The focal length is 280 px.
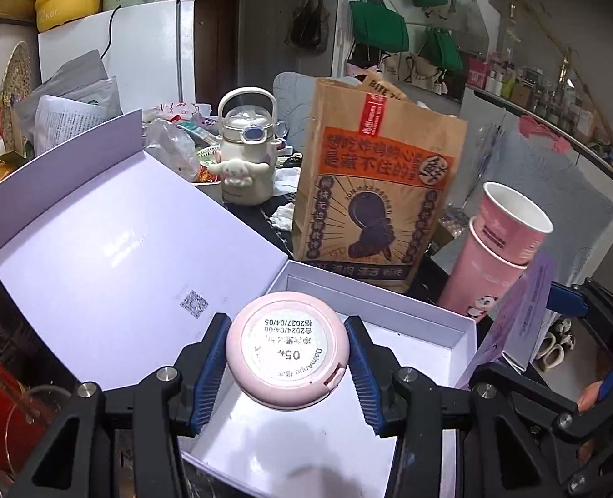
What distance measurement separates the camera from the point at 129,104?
645 mm

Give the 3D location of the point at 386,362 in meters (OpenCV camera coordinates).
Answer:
(0.028, 0.038, 0.086)

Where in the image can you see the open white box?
[379, 337]

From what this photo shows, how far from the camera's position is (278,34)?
214.9 cm

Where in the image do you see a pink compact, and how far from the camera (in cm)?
(288, 352), 9.8 cm

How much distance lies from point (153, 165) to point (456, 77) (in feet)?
8.674

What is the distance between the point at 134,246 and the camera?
0.213 metres

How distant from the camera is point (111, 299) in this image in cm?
17.8

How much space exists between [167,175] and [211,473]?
0.291 meters

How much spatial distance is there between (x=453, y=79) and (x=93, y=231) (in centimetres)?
274.4

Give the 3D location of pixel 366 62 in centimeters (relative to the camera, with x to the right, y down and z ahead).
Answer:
(42.9, -124.2, 154.6)

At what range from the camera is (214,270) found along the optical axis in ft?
0.800

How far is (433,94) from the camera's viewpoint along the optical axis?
1.780 metres

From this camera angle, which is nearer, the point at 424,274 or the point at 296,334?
the point at 296,334

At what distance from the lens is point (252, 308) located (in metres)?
0.108

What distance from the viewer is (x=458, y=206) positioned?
1.537 metres

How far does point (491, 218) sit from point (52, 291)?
0.388m

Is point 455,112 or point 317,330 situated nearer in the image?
point 317,330
